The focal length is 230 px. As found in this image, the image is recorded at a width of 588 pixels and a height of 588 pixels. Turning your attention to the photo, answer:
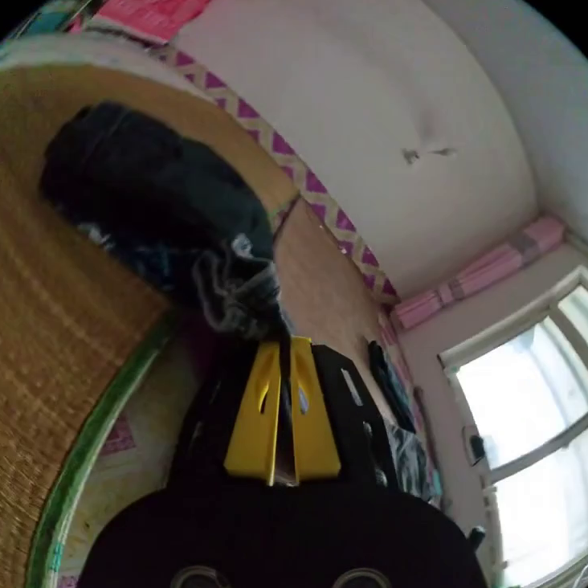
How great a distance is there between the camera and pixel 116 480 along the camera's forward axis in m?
0.117

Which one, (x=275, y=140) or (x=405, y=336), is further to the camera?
(x=405, y=336)

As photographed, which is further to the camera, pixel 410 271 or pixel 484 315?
pixel 410 271

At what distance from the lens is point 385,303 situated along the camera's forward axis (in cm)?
232.5

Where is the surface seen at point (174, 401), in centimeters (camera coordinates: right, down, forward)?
(-13.5, 11.6, 21.4)

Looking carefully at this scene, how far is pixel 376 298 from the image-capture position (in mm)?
2098

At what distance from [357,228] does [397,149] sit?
0.780 meters

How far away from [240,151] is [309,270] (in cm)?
74.1

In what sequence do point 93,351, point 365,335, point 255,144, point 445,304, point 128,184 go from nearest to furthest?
1. point 93,351
2. point 128,184
3. point 365,335
4. point 255,144
5. point 445,304

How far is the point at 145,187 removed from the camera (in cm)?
23.4

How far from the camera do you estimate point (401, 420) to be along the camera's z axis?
0.769 meters

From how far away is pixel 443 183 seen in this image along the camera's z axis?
5.349ft

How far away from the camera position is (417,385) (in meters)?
1.587

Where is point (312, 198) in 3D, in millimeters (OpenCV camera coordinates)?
(149, -799, 1836)

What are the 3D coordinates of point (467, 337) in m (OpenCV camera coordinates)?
(1.480, 0.309, 1.570)

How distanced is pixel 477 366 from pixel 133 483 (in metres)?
2.198

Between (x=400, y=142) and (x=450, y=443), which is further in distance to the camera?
(x=400, y=142)

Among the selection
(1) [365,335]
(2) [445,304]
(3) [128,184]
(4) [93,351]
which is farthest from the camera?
(2) [445,304]

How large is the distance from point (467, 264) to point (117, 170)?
2.696 m

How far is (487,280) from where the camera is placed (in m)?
1.695

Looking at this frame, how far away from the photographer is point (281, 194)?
1153mm

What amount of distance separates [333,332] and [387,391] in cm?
36.0

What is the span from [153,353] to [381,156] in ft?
6.642
